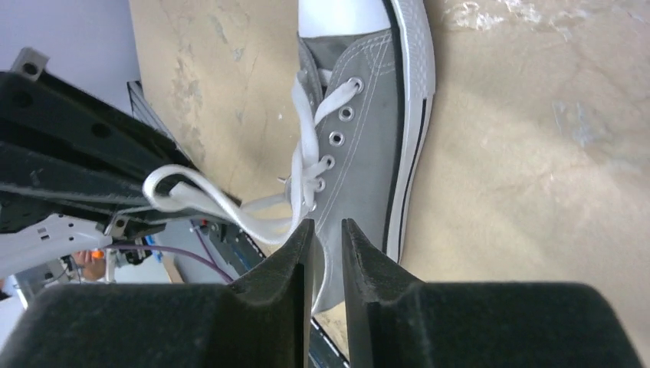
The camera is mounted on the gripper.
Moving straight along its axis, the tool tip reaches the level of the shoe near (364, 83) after 8 cm.
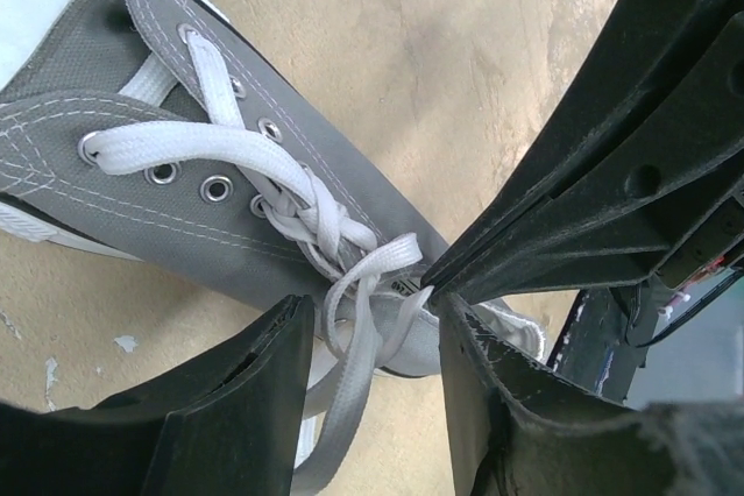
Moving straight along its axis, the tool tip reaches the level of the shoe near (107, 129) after 2 cm.
